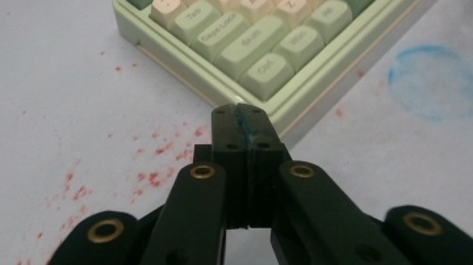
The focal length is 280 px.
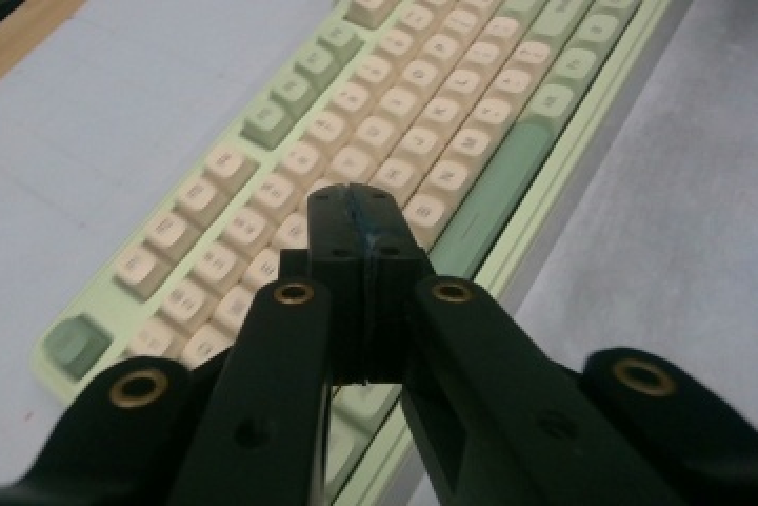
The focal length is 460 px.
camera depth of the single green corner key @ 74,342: 170 mm
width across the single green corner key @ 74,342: 20 mm
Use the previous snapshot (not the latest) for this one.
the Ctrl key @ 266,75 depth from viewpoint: 135 mm
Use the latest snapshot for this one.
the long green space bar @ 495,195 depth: 179 mm
